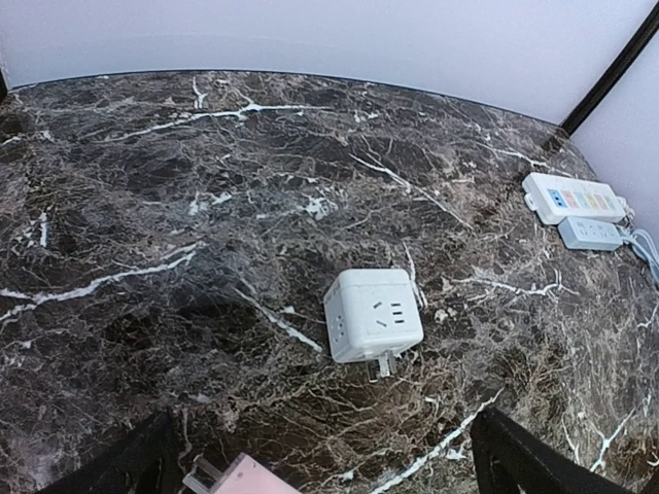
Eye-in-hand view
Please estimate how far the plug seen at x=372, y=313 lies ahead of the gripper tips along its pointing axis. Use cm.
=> 13.6
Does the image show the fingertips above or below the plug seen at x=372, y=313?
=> Below.
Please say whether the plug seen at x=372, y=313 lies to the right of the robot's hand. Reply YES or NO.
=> YES.
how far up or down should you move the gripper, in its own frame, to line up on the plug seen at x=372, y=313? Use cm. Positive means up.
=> -4.9
